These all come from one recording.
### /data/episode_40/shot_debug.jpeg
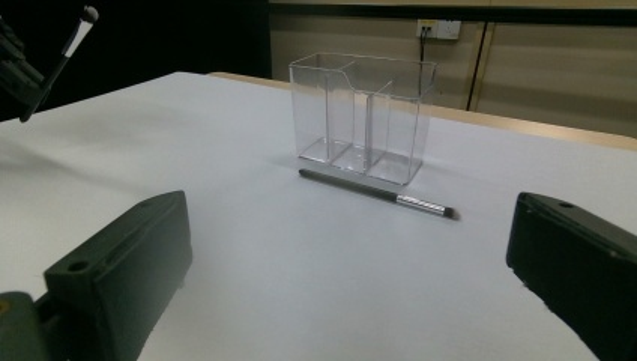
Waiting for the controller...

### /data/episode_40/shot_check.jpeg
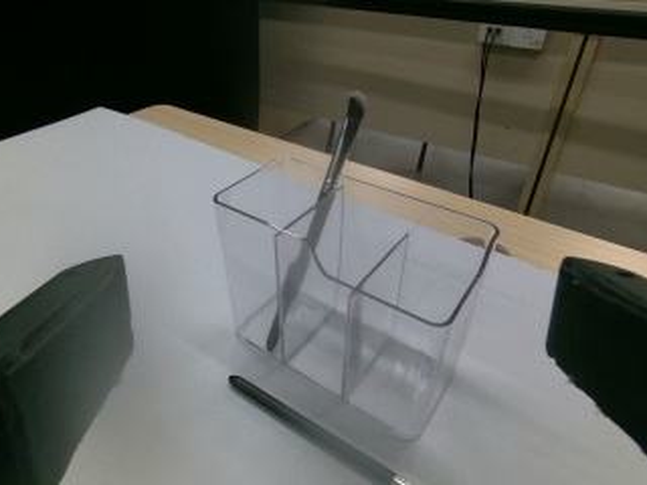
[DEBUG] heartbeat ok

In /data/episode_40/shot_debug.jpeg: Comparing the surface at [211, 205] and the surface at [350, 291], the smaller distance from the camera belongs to the surface at [350, 291].
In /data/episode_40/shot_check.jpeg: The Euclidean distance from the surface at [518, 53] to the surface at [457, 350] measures 128.5 centimetres.
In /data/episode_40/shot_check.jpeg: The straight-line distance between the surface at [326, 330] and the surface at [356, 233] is 6.4 centimetres.
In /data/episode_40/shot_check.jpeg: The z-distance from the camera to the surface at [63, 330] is 6.0 centimetres.
